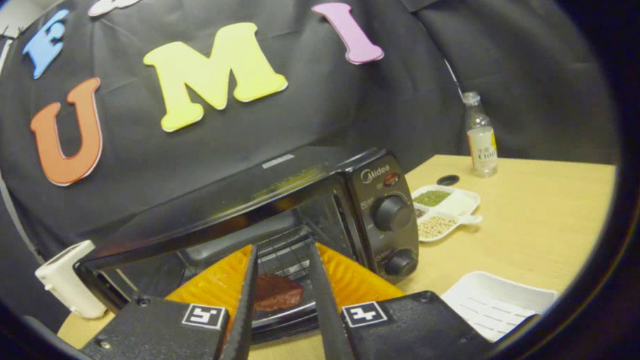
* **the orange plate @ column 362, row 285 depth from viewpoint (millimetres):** 96
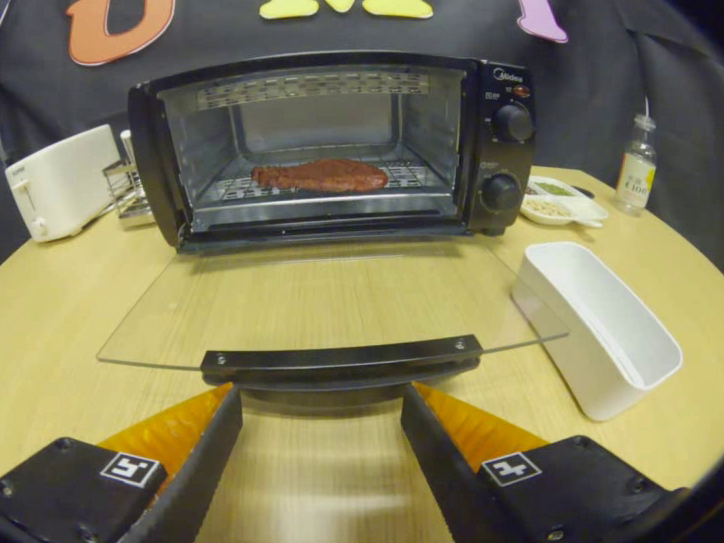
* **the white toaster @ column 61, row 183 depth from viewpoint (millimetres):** 288
